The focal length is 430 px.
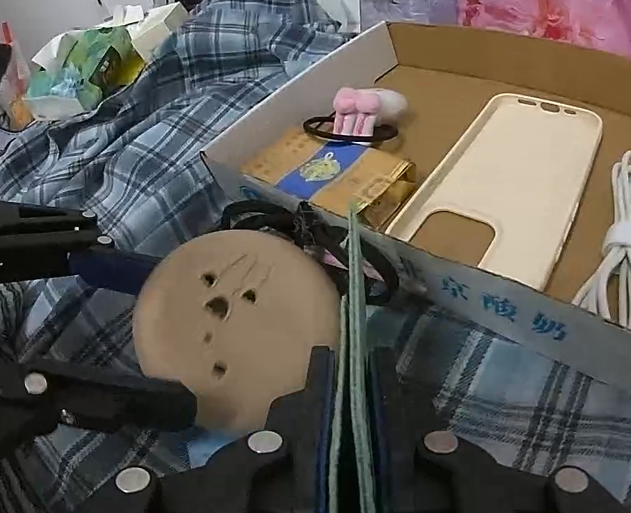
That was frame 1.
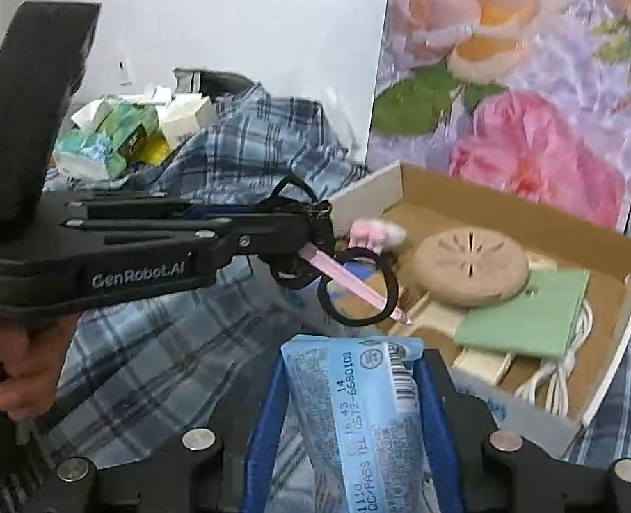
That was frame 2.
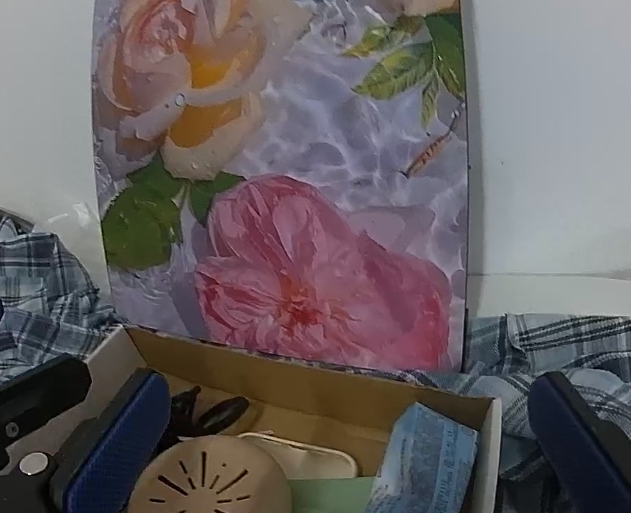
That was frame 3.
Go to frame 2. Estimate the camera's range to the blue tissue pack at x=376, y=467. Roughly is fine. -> Roughly 4 inches
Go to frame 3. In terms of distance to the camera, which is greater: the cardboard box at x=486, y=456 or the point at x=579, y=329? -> The point at x=579, y=329
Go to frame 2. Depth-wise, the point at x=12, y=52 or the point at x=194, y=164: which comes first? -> The point at x=12, y=52
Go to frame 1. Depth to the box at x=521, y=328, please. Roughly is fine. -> Roughly 5 inches
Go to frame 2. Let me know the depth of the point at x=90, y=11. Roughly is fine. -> Roughly 4 inches
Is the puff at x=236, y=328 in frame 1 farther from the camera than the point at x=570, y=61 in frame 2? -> No
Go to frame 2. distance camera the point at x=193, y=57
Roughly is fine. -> Roughly 31 inches
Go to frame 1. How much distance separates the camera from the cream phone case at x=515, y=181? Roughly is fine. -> Roughly 8 inches
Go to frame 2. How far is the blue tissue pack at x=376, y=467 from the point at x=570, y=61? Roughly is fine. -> Roughly 15 inches
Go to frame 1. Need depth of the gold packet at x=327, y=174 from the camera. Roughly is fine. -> Roughly 8 inches
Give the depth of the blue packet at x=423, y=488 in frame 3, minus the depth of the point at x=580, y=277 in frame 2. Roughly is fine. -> -4 inches
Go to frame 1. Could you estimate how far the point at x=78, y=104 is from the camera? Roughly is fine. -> Roughly 17 inches
